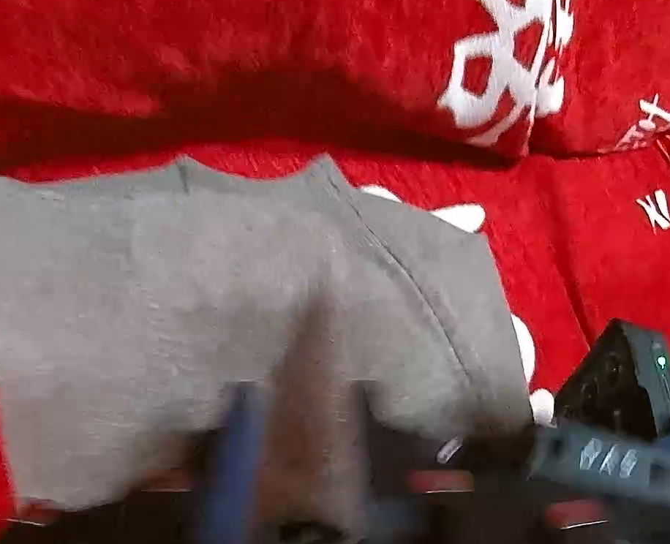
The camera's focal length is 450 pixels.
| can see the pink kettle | 0 |
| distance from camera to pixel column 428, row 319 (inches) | 9 |
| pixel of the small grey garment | column 190, row 306 |
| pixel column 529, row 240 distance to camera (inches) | 13 |
